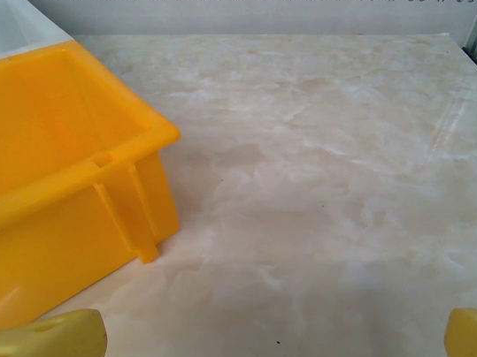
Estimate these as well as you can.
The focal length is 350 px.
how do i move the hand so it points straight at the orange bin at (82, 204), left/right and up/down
left 0.081m, up 0.006m
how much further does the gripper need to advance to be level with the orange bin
around 0.060m
